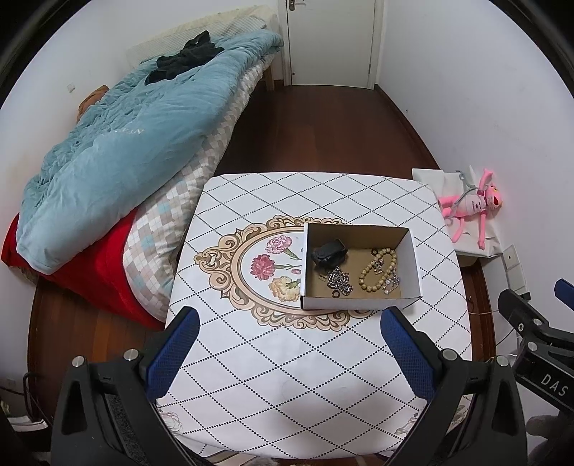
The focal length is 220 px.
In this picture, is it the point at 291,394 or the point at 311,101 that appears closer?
the point at 291,394

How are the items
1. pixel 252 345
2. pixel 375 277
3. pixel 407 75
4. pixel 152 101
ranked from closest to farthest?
pixel 252 345 < pixel 375 277 < pixel 152 101 < pixel 407 75

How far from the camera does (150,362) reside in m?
0.061

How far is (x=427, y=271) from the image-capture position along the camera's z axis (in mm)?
353

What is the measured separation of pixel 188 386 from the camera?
0.273 meters

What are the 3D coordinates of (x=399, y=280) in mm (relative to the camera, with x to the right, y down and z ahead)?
(192, 64, 344)

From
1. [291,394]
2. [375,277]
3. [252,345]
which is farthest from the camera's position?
[375,277]

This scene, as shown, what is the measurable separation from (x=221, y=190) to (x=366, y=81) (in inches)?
84.50

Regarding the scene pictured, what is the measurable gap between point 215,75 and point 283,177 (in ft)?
1.985

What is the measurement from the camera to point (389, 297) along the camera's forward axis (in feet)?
1.097

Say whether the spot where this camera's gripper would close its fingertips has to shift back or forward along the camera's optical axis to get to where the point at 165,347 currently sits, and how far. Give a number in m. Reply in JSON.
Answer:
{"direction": "back", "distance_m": 0.058}

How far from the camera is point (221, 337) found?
0.318 meters

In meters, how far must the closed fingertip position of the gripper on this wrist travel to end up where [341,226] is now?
0.226

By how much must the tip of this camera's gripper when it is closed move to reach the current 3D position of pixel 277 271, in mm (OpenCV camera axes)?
(-18, 13, 241)

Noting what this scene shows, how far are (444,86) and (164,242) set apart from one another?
1.434 m

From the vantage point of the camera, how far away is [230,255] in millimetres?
391

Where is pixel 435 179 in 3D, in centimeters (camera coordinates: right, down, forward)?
(63.9, -28.1, 77.6)

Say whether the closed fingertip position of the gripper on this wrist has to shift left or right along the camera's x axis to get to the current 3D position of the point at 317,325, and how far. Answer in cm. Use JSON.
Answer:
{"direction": "right", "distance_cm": 4.4}

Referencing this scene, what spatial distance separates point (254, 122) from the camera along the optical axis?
55.39 inches

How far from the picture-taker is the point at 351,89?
1.739 metres

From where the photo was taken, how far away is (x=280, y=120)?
1400 millimetres

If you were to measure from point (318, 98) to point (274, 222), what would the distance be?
171.0 centimetres

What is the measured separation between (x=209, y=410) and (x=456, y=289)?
1.591 ft

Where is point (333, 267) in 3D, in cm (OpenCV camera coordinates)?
(7.5, 4.0, 36.3)

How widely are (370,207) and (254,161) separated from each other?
2.998 feet

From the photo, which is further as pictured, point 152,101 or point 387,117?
point 387,117

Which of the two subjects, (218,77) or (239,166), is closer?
(218,77)
